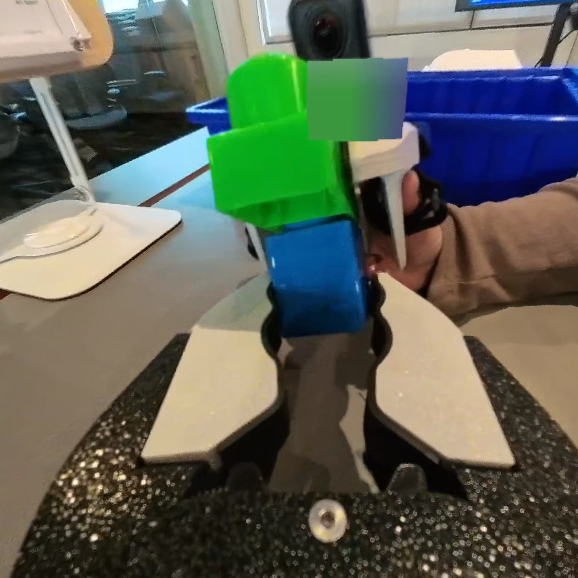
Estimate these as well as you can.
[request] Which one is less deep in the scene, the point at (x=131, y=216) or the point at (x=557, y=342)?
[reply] point at (x=557, y=342)
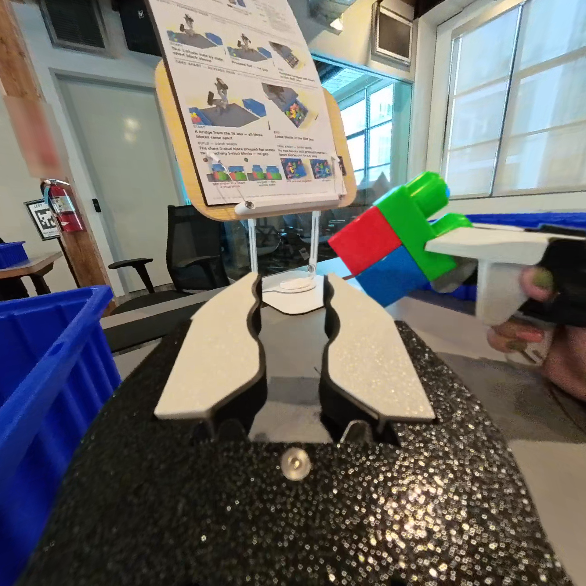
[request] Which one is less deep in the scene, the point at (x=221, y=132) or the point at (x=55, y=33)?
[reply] point at (x=221, y=132)
